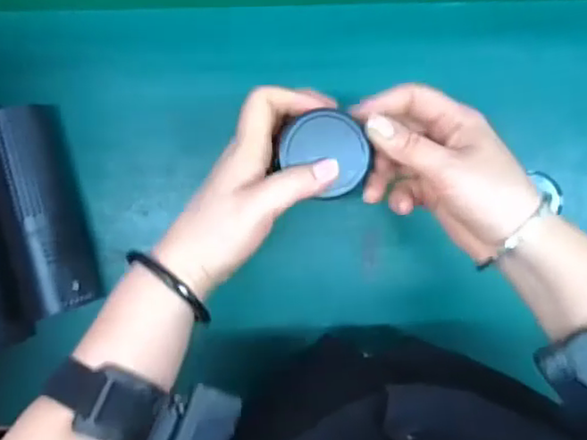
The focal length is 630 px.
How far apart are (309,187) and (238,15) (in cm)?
24.9

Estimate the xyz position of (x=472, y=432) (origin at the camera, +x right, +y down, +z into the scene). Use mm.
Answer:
(82, 96, 296)

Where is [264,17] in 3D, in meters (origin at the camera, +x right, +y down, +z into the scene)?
(-0.026, -0.177, 0.538)

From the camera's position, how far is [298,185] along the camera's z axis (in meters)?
0.350

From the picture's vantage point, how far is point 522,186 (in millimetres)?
358

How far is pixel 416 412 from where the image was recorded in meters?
0.308

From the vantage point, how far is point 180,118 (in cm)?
53.8

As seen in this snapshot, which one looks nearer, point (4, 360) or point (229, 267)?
point (229, 267)

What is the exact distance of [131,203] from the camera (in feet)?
1.743

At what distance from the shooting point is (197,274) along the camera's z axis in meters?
0.357

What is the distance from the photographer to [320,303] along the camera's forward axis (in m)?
0.539

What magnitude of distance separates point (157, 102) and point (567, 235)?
1.137ft

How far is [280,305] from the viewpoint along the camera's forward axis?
527 mm

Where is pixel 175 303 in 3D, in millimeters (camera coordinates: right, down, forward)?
(-65, 45, 351)

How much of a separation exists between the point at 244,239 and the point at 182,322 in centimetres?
5.8

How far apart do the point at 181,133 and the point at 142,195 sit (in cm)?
6.3

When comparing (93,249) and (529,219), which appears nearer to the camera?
(529,219)

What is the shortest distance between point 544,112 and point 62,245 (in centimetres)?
40.7

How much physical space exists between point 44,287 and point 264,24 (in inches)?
11.03

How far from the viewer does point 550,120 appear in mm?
524

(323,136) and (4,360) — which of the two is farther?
(4,360)
